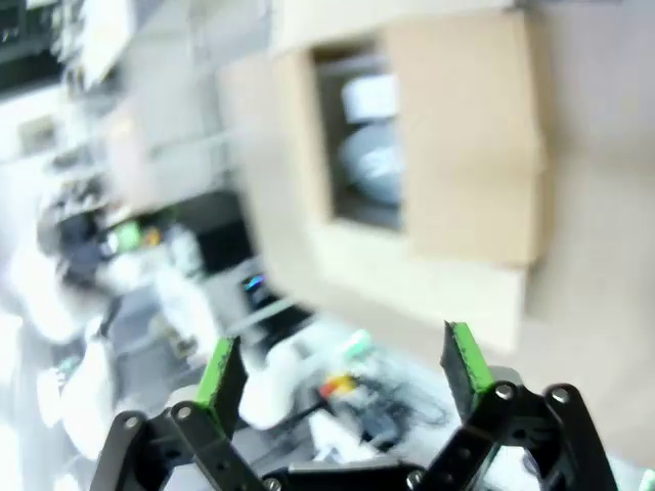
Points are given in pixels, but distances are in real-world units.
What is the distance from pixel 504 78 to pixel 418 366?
0.753 m

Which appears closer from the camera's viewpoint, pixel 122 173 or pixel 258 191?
pixel 258 191

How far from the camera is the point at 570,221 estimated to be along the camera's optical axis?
0.372m

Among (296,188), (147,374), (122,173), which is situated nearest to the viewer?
(296,188)

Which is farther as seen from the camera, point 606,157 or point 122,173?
point 122,173

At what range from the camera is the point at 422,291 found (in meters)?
0.462

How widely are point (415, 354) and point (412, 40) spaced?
542 mm

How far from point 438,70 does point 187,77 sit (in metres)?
3.011

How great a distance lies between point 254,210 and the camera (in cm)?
93.1

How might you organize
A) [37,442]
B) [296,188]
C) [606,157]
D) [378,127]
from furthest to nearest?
[37,442] > [296,188] > [378,127] > [606,157]

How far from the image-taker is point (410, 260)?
1.494ft

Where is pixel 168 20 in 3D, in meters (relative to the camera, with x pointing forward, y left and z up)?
(2.638, 1.419, 2.084)

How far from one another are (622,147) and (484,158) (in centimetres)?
16.7

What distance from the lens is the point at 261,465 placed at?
10.327 feet

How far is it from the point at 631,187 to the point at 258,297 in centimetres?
208.2

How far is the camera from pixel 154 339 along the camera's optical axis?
185.12 inches

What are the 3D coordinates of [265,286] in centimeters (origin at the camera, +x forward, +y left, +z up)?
(225.0, 38.1, -19.2)

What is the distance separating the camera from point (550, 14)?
0.290 meters

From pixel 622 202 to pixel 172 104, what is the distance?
3595 mm

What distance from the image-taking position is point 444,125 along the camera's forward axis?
0.335 meters

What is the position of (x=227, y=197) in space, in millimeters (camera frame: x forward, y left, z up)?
(2418, 672, 385)

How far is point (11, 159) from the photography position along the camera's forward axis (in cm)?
404.0
